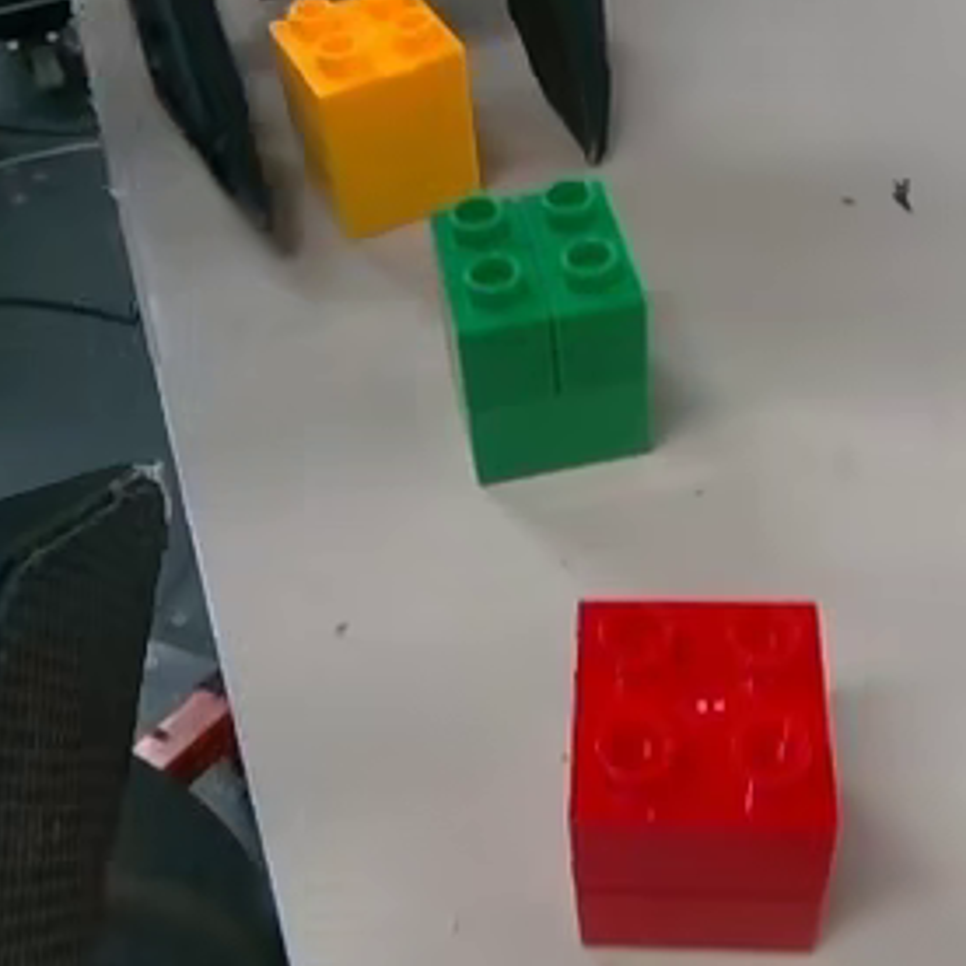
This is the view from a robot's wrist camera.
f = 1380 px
Taking its longest dimension, the red cube seen at <705, 785> measures about 4.4 cm.
The real-world width of the red cube seen at <705, 785> is close to 3.1 cm.
